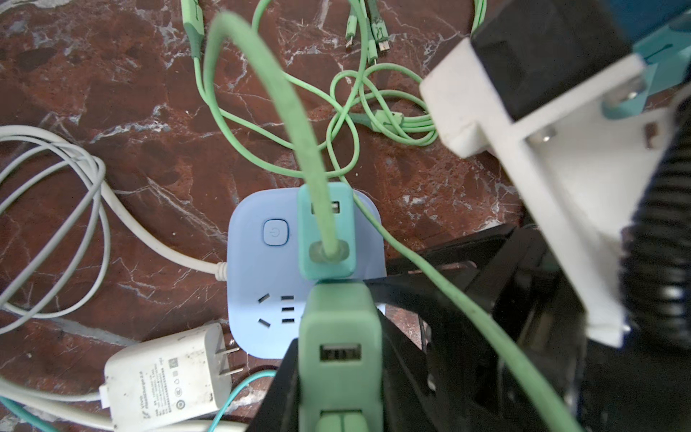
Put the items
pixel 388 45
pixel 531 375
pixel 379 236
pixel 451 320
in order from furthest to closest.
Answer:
pixel 388 45 > pixel 379 236 > pixel 451 320 > pixel 531 375

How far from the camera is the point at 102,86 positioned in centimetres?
17.9

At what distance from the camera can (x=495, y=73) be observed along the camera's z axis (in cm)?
7.1

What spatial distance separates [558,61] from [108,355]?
0.899 feet

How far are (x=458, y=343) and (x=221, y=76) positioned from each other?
219 mm

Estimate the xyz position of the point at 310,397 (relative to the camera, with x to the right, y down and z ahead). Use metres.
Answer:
(-0.010, 0.051, 0.073)

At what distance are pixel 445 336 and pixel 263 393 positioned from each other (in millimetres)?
154

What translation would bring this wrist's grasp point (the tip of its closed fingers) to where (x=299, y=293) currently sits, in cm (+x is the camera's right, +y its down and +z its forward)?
(-2.6, -0.6, 5.6)

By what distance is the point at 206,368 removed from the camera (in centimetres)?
14.8

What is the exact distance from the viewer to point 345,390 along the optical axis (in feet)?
0.238

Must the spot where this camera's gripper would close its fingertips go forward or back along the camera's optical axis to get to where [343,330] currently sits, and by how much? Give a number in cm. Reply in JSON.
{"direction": "back", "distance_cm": 2.1}

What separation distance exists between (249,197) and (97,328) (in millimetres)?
141

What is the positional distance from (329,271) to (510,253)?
0.074m

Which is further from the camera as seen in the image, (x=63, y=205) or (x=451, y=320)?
(x=63, y=205)

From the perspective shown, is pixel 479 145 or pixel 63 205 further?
pixel 63 205

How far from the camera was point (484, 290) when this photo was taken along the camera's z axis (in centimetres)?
7.8

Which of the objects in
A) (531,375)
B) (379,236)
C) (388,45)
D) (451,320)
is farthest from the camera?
(388,45)

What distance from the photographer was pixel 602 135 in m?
0.067

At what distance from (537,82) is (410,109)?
13.8 centimetres

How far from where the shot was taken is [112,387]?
144 millimetres

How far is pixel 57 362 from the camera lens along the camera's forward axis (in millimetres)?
165

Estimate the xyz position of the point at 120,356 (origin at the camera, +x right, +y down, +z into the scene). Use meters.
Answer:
(-0.136, 0.081, 0.148)

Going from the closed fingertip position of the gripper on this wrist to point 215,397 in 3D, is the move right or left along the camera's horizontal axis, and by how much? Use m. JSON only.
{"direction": "left", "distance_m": 0.078}

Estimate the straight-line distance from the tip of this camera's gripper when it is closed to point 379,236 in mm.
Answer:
75

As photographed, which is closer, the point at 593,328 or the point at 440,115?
the point at 593,328

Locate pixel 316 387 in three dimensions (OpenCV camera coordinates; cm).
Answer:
(-0.8, 4.8, 7.3)

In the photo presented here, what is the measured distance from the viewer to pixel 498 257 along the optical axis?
0.095m
